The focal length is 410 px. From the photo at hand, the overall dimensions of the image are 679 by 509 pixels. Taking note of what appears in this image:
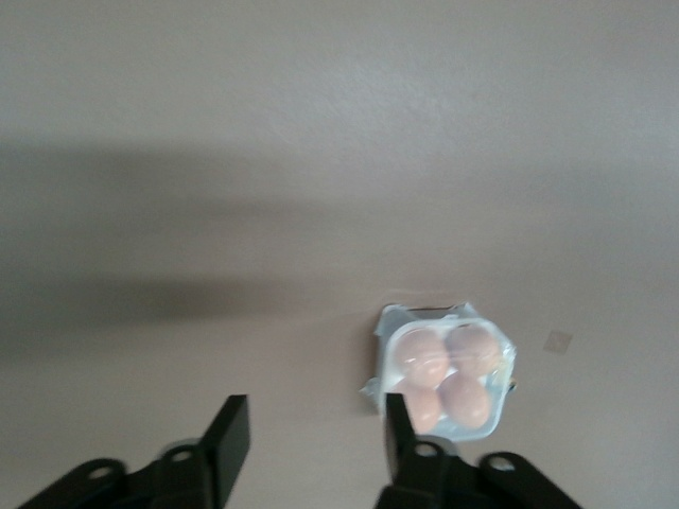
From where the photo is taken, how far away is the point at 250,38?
27.2 centimetres

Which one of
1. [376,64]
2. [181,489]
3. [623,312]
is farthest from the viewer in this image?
[623,312]

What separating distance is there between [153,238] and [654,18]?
1.423 ft

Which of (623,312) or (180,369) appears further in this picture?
(623,312)

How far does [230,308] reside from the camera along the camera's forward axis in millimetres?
323

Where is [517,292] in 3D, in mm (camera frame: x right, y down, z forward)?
(163, 31, 384)

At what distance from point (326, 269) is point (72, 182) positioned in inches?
7.38

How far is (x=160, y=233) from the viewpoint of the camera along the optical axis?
0.295 m

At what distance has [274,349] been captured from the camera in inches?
13.49

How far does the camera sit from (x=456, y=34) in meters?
0.303

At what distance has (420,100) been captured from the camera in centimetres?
31.1

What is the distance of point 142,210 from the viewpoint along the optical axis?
0.943 feet

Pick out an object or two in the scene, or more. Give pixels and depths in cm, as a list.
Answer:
- box (451, 375): 35.3 cm

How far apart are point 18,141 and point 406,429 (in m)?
0.290

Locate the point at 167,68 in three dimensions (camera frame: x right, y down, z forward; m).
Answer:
(-0.114, -0.124, 0.266)

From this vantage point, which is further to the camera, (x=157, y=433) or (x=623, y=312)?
(x=623, y=312)

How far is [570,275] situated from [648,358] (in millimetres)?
166

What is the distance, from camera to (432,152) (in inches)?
12.80
